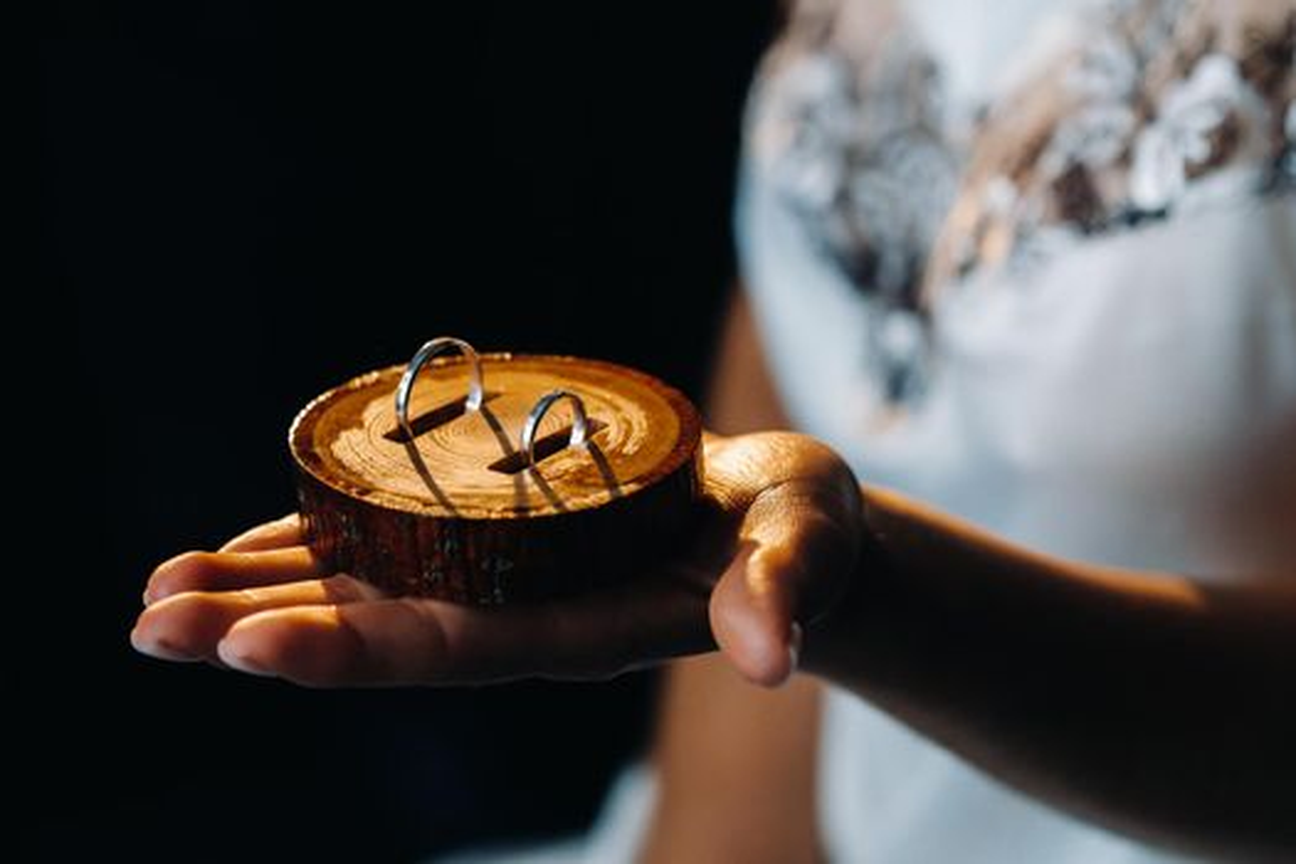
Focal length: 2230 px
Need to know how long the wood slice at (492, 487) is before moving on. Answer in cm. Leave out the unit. 9.3
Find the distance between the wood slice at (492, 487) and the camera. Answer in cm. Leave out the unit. 51.9
